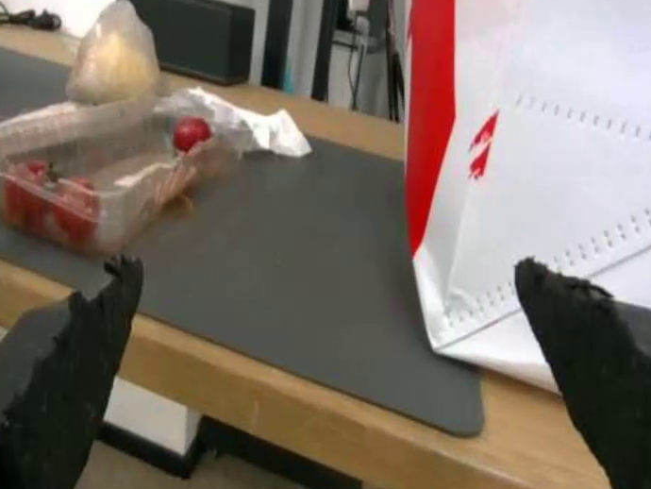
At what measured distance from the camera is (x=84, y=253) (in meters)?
0.23

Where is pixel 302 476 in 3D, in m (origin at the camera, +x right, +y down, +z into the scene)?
(-0.062, 0.450, 1.165)

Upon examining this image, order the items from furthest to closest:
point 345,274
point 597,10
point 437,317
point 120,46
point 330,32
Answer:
1. point 330,32
2. point 120,46
3. point 345,274
4. point 437,317
5. point 597,10

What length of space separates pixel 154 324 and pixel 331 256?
12.6 cm

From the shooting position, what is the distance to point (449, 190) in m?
0.23

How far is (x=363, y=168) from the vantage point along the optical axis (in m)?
0.49

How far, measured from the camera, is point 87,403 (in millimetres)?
88

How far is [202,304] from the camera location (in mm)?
226

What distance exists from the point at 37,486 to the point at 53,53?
759 mm

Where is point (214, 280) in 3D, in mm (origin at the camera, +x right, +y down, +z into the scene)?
(-60, 15, 246)

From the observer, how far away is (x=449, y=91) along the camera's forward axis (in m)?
0.23

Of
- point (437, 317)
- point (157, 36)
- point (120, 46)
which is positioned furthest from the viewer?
point (157, 36)

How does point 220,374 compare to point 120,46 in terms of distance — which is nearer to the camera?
point 220,374

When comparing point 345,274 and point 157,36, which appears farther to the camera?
point 157,36

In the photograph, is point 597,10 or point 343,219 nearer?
point 597,10

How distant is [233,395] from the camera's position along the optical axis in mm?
200

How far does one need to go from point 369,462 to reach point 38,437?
14.6 cm

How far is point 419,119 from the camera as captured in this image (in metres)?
0.26

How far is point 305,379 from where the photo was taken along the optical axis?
7.96 inches

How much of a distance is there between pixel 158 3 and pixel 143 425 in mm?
775

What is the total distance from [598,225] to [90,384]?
0.20 m

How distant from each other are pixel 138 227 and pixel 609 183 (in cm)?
23.3

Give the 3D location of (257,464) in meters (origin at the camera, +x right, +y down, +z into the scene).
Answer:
(-0.184, 0.441, 1.195)
